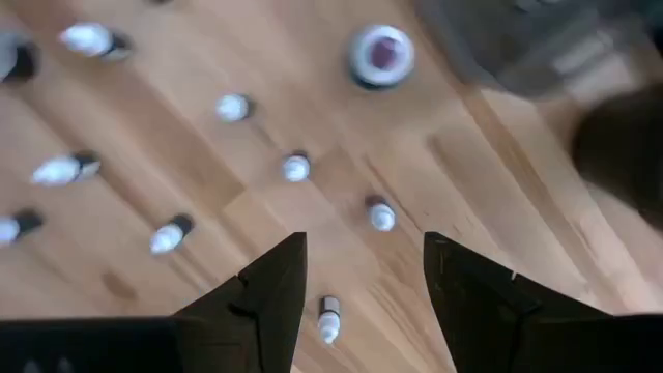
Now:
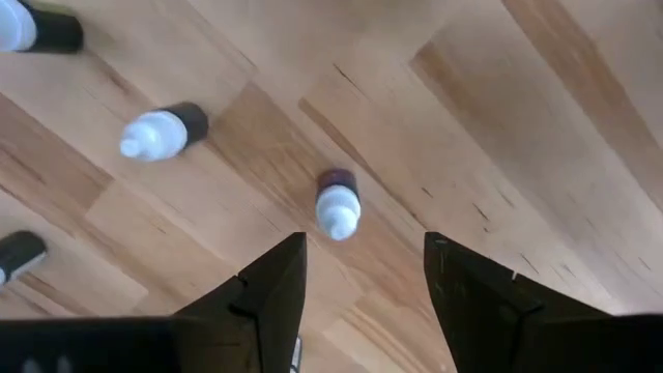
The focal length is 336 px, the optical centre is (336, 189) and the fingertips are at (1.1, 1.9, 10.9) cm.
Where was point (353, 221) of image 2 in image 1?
[391, 221]
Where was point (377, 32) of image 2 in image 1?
[407, 125]
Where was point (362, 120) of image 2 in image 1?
[394, 169]
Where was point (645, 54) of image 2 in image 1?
[545, 152]
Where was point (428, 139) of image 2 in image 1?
[429, 184]
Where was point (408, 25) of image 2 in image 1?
[424, 124]
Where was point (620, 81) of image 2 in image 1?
[532, 165]
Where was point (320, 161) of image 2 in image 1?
[368, 190]
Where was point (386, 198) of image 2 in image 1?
[403, 215]
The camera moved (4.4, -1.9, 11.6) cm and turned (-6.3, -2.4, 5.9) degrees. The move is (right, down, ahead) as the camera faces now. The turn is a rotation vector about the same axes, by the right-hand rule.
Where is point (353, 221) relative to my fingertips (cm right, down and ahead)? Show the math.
Match in image 1: (391, 221)
Lens distortion: small
Without the rotation = (391, 221) rotated by (6.3, 2.4, -5.9) degrees = (406, 178)
Disparity in x = 406 - 353 = 53 px
Pixels from centre = 406 - 336 = 70 px
Depth = (focal length * move right - pixels from centre * move ahead) / disparity = (336 * 4.4 - 70 * 11.6) / 53 = (1478.4 - 812) / 53 = 666.4 / 53 = 12.6 cm
Right of the camera = (x - centre x) * depth / focal length = (353 - 336) * 12.6 / 336 = 0.6 cm
Down from the camera = (y - centre y) * depth / focal length = (221 - 189) * 12.6 / 336 = 1.2 cm
Offset = (right, down, depth) - fingertips = (0.6, 1.2, 12.6) - (1.1, 1.9, 10.9) = (-0.5, -0.7, 1.7) cm
Would the fingertips close on that exact spot? no
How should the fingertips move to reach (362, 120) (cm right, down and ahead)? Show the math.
Match in image 1: (394, 169)
Lens distortion: small
Without the rotation = (394, 169) rotated by (6.3, 2.4, -5.9) degrees = (405, 125)
Disparity in x = 405 - 362 = 43 px
Pixels from centre = 405 - 336 = 69 px
Depth = (focal length * move right - pixels from centre * move ahead) / disparity = (336 * 4.4 - 69 * 11.6) / 43 = (1478.4 - 800.4) / 43 = 678 / 43 = 15.8 cm
Right of the camera = (x - centre x) * depth / focal length = (362 - 336) * 15.8 / 336 = 1.2 cm
Down from the camera = (y - centre y) * depth / focal length = (120 - 189) * 15.8 / 336 = -3.2 cm
Offset = (right, down, depth) - fingertips = (1.2, -3.2, 15.8) - (1.1, 1.9, 10.9) = (0.1, -5.1, 4.9) cm
Would the fingertips close on that exact spot? no
